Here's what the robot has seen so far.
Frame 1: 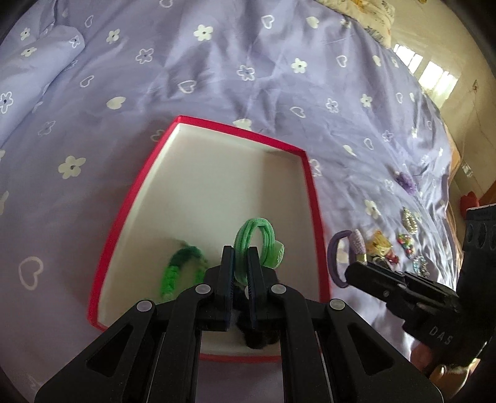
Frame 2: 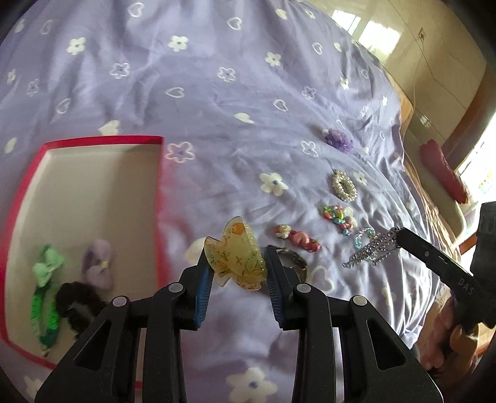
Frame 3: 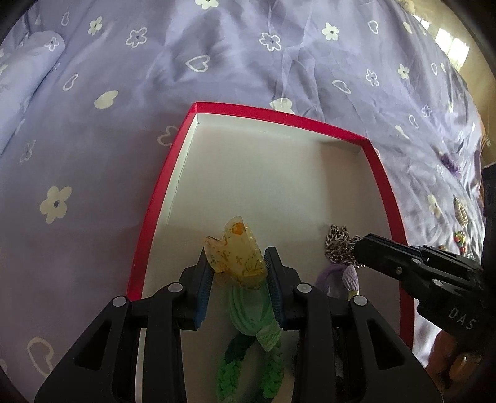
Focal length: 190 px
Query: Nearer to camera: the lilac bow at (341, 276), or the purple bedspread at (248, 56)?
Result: The lilac bow
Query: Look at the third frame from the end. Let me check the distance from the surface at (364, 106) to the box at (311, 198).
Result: 0.440 m
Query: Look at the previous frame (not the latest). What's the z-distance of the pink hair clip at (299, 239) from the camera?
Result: 0.224 m
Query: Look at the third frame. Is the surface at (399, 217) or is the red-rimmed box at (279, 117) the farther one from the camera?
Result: The red-rimmed box at (279, 117)
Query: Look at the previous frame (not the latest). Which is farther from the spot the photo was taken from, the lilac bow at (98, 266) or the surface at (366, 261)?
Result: The surface at (366, 261)
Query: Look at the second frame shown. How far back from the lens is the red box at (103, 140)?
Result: 0.211 m
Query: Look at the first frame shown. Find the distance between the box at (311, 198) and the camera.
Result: 0.242 m
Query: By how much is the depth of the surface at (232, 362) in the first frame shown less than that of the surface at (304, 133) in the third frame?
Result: 0.084 m
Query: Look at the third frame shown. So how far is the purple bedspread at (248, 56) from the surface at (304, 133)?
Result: 0.171 m
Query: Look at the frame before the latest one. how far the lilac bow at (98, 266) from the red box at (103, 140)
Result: 0.178 m
